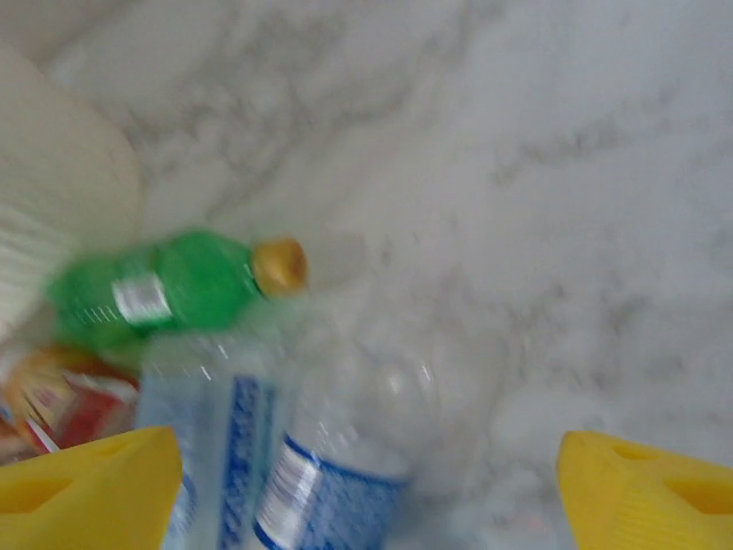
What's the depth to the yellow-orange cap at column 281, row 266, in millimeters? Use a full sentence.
The estimated depth of the yellow-orange cap at column 281, row 266 from the camera is 228 mm.
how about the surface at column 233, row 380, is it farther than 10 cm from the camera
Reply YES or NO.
YES
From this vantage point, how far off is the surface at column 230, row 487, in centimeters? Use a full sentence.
The surface at column 230, row 487 appears at a camera distance of 20.5 cm.
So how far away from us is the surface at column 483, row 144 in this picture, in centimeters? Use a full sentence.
From where the picture was taken, the surface at column 483, row 144 is about 24.8 cm away.
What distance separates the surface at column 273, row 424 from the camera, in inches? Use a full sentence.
In this image, the depth of the surface at column 273, row 424 is roughly 9.5 in.
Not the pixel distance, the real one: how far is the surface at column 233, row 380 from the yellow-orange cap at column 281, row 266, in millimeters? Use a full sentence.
The straight-line distance between the surface at column 233, row 380 and the yellow-orange cap at column 281, row 266 is 60 mm.
